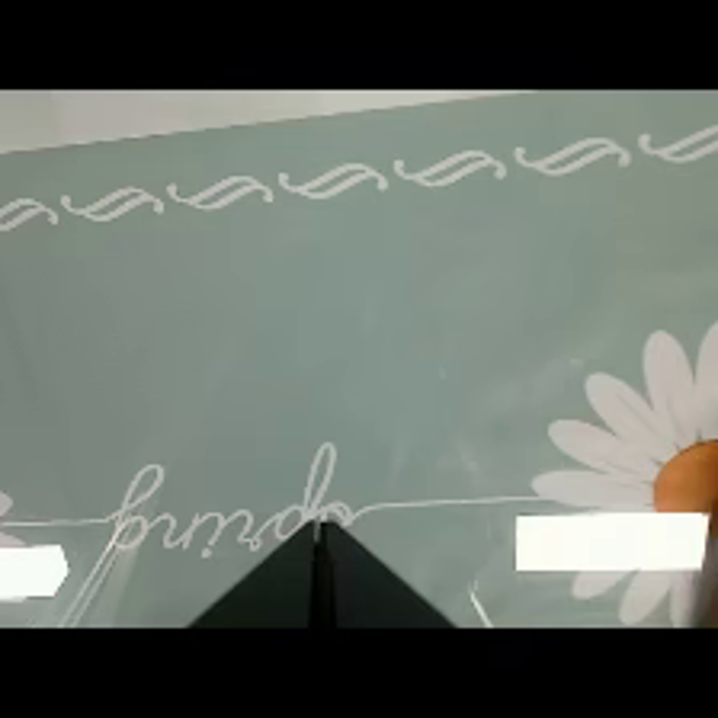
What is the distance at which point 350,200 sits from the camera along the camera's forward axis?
0.240m

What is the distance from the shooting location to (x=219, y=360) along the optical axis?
10.58 inches

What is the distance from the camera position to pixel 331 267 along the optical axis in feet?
0.821

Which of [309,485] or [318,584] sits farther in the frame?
[309,485]

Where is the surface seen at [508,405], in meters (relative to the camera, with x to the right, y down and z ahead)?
(0.071, 0.002, 0.266)

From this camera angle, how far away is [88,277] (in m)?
0.259

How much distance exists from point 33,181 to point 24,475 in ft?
0.387

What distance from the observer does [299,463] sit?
28.4cm

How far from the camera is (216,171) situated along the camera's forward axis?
24.0cm

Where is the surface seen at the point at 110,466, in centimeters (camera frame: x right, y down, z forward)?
(-8.0, 2.7, 29.2)

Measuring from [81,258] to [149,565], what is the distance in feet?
0.432

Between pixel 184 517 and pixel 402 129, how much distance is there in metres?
0.170

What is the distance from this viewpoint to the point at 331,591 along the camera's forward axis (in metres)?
0.167

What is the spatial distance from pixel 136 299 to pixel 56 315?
31 mm

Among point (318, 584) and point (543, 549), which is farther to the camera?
point (543, 549)

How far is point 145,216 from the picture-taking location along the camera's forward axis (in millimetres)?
248

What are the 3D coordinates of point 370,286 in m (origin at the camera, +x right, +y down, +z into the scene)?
(0.020, -0.039, 0.252)

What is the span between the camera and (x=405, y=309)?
254 millimetres

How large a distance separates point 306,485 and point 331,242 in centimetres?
9.7

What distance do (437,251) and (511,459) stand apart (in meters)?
0.085
